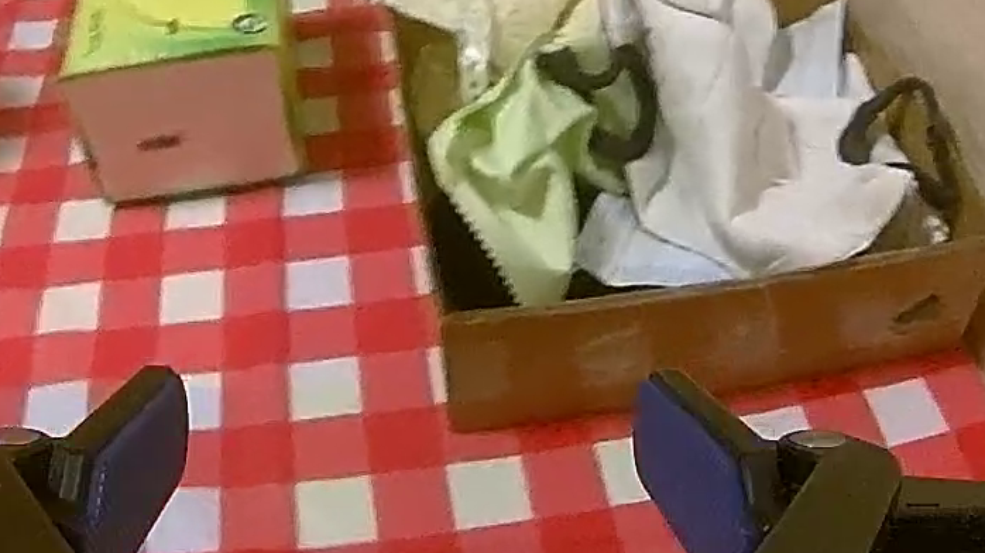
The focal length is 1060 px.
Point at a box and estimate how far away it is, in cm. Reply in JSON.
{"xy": [182, 55], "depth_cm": 44.0}
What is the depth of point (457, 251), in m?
0.414
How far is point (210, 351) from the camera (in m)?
0.424
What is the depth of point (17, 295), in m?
0.454
